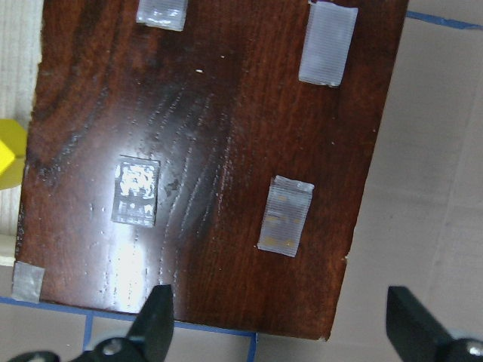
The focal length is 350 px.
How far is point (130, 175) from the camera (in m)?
0.261
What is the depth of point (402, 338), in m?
0.127
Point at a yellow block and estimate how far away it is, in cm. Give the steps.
Position in the image: (12, 133)
Opposite edges: (13, 120), (13, 186)
Size in the image = 186 - 120 = 66 px
Actual size ≈ 6.3 cm
Distance from the camera = focal length * actual size / size in the image = 350 * 6.3 / 66 = 33.4 cm
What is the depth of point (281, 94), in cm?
26.0
